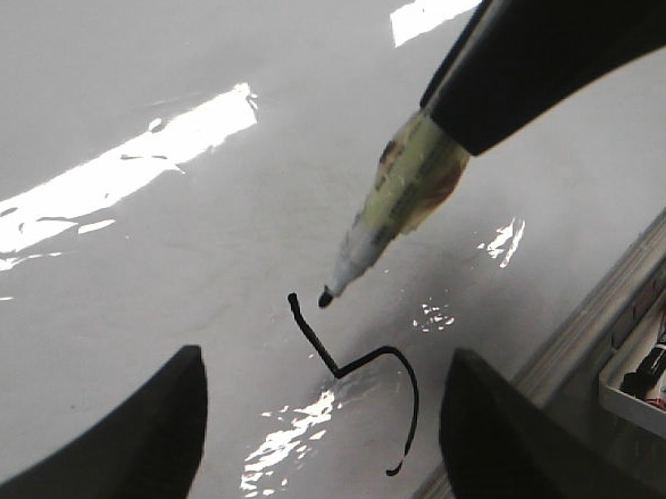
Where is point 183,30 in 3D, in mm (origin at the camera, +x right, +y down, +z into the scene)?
(-78, -114, 287)

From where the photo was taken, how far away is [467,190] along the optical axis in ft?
1.03

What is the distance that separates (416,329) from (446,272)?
3.7 cm

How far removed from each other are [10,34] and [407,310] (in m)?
0.23

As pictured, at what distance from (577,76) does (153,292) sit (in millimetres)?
178

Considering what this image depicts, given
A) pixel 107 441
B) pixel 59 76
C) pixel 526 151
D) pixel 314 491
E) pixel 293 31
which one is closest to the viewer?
pixel 107 441

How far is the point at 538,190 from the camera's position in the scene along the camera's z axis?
0.33m

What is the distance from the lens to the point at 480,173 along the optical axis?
1.057 ft

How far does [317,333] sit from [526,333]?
0.11m

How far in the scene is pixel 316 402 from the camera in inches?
9.61

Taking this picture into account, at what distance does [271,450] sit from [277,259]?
0.08m

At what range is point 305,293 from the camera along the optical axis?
260mm

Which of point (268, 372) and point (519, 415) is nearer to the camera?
point (519, 415)

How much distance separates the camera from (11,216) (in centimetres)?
22.8

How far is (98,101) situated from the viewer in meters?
0.26

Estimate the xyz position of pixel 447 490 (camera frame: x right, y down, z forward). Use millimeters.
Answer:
(49, 103, 248)

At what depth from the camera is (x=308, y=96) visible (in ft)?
0.99

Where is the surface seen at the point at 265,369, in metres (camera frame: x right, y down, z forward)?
(-0.029, 0.051, 0.242)

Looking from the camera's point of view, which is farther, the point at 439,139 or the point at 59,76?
the point at 59,76

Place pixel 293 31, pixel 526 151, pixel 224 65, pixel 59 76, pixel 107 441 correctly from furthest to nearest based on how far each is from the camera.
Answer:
1. pixel 526 151
2. pixel 293 31
3. pixel 224 65
4. pixel 59 76
5. pixel 107 441

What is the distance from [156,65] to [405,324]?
17.7cm

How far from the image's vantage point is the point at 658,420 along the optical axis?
417 millimetres

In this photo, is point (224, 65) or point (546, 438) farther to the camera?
point (224, 65)
